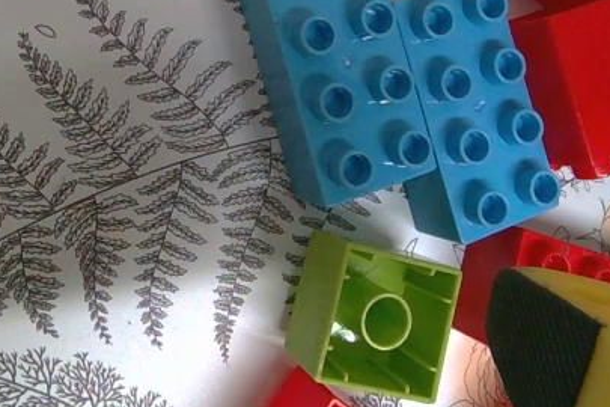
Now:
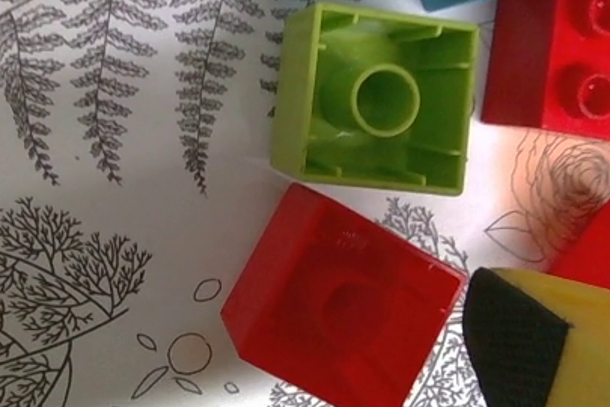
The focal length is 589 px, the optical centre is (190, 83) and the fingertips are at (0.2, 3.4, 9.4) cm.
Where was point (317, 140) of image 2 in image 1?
[333, 351]
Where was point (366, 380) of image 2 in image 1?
out of view
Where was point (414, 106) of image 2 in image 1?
[407, 328]
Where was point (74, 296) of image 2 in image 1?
out of view
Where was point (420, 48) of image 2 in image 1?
[416, 281]
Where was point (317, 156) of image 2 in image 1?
[331, 360]
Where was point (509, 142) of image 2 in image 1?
[467, 342]
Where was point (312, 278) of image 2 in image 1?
out of view
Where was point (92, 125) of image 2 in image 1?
[145, 297]
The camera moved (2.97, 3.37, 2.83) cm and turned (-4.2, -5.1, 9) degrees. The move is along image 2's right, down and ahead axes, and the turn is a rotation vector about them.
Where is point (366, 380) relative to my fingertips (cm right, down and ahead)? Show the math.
Same point in image 1: out of view, so can't triangulate
Estimated depth ~ 10.3 cm
Right of the camera = (x - centre x) * depth / focal length = (366 - 190) * 10.3 / 589 = 3.1 cm
Down from the camera = (y - centre y) * depth / focal length = (380 - 83) * 10.3 / 589 = 5.2 cm
From the fingertips = (right, down, depth) - fingertips = (3.1, 5.2, 10.3) - (0.2, 3.4, 9.4) = (2.9, 1.8, 0.9) cm
Would closing now pinch that exact spot? no
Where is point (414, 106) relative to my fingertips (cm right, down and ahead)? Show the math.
Same point in image 1: (407, 328)
Lens distortion: small
Corrected for the turn = (407, 328) rotated by (4.2, 5.1, -9) degrees = (495, 246)
Parallax in y = 246 - 106 = 140 px
Pixels from centre = 246 - 83 = 163 px
Depth = (focal length * move down - pixels from centre * move ahead) / parallax = (589 * 3.37 - 163 * 2.83) / 140 = (1984.93 - 461.29) / 140 = 1523.64 / 140 = 10.9 cm
Right of the camera = (x - centre x) * depth / focal length = (414 - 190) * 10.9 / 589 = 4.1 cm
Down from the camera = (y - centre y) * depth / focal length = (106 - 83) * 10.9 / 589 = 0.4 cm
From the fingertips = (right, down, depth) - fingertips = (4.1, 0.4, 10.9) - (0.2, 3.4, 9.4) = (3.9, -3.0, 1.5) cm
Would closing now pinch that exact spot? no
